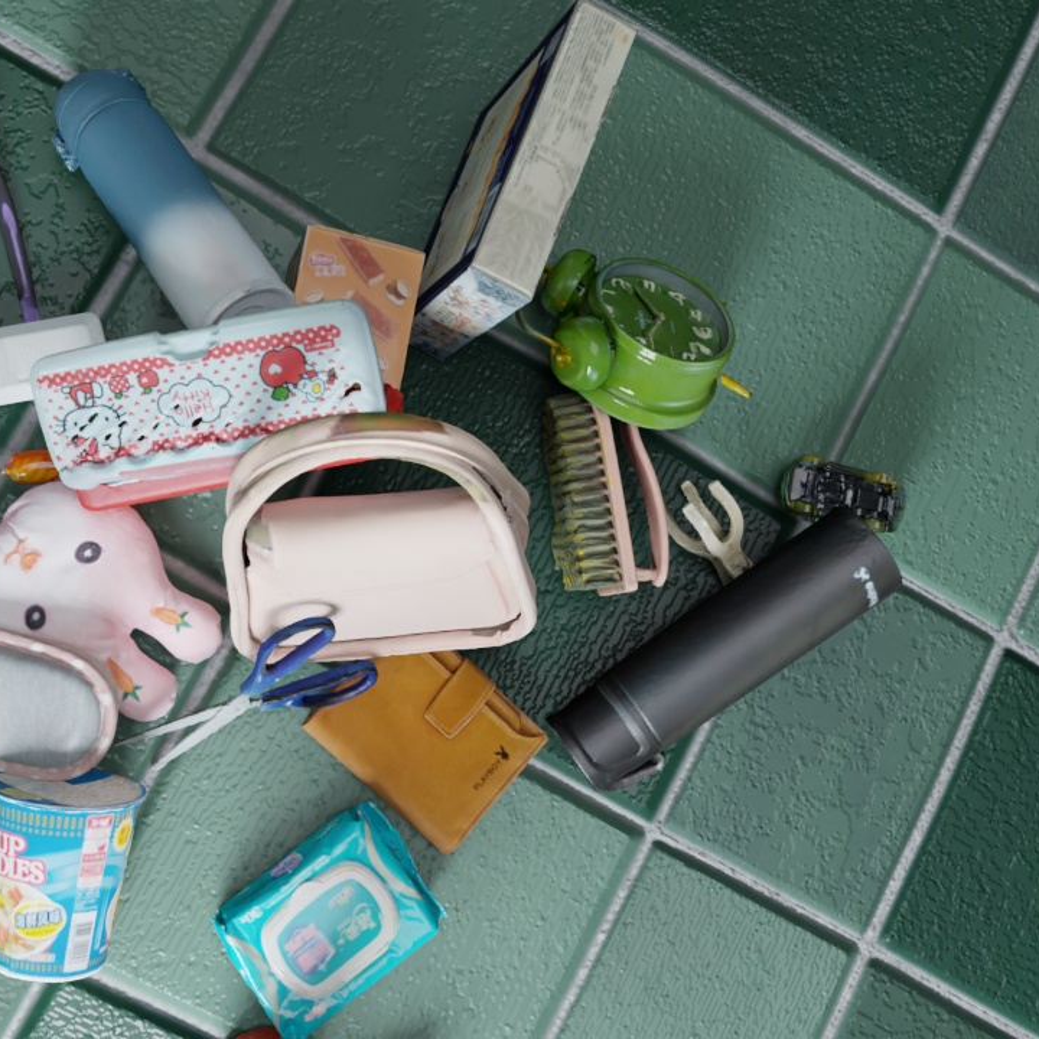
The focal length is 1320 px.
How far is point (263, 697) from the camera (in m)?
0.812
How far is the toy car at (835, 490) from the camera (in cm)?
94.1
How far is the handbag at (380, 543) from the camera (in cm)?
76.5
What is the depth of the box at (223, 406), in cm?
77.7
